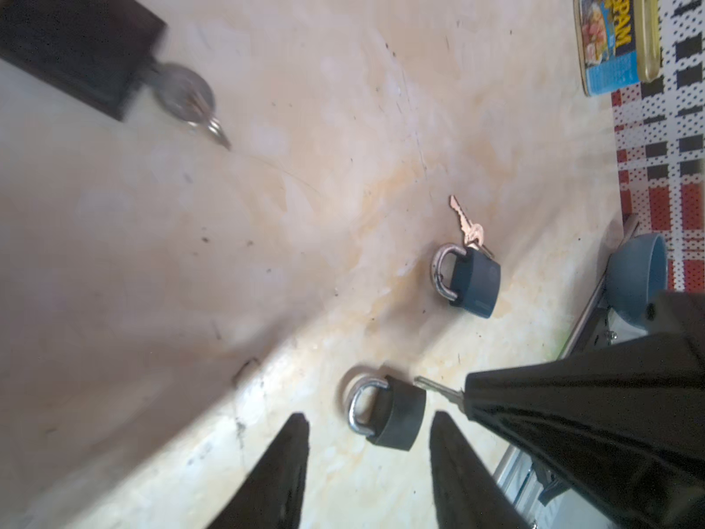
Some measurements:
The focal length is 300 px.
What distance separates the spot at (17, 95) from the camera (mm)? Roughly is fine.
85
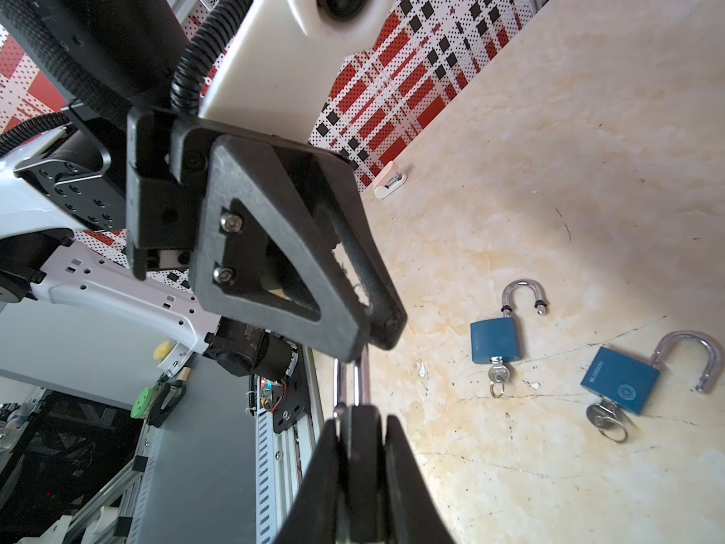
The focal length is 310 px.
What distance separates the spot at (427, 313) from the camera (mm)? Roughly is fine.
396
